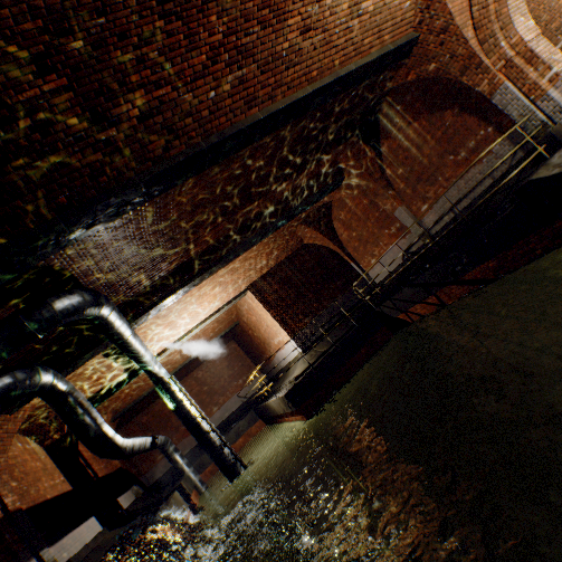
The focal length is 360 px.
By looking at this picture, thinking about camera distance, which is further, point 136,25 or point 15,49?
point 136,25

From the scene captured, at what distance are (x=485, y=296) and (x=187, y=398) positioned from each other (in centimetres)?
1080

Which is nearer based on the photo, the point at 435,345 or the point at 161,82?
the point at 161,82

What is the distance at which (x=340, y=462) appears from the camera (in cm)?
1200

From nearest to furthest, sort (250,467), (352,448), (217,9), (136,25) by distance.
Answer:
(136,25), (217,9), (352,448), (250,467)

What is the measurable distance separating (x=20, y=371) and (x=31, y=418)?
5753 millimetres

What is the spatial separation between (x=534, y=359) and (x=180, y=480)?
14.1 metres

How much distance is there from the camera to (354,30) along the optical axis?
7.09 m

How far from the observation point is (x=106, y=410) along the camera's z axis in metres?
16.4

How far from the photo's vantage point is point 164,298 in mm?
10115

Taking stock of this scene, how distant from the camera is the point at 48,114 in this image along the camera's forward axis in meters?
4.36

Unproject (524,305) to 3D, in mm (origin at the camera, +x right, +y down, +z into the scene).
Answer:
(6190, 654, 8869)

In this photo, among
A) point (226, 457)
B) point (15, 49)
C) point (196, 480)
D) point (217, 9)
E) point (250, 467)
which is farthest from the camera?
point (250, 467)

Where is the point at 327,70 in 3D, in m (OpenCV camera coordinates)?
(0.93, -4.07, 7.27)

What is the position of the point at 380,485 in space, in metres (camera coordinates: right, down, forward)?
(3.34, 6.89, 11.43)

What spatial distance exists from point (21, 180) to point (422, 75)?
9.20 m

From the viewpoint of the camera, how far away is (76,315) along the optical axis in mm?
6856

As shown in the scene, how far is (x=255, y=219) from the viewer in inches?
430

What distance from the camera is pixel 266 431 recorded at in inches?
823

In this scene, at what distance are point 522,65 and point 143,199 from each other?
8681 millimetres

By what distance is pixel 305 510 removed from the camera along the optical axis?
16.1 meters

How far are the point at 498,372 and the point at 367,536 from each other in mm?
6510

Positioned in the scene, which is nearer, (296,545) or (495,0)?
(495,0)
